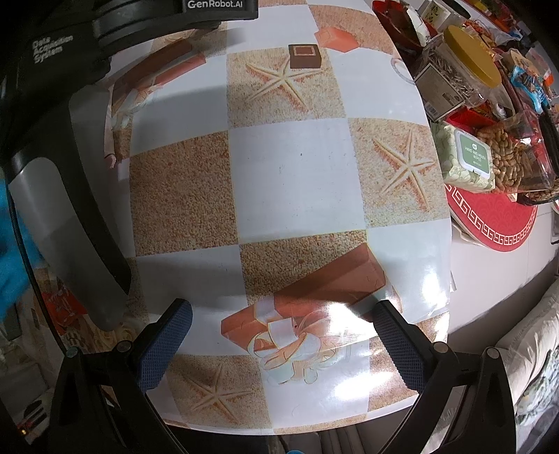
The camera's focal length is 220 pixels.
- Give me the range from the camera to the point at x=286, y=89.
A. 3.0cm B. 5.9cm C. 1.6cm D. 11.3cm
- D
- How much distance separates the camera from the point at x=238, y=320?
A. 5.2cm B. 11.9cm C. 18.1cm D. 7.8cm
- B
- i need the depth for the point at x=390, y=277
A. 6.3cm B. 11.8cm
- B
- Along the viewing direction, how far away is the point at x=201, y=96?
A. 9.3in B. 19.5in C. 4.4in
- C
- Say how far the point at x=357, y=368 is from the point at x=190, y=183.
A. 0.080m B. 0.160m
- B
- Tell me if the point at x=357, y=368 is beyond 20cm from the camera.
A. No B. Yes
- A
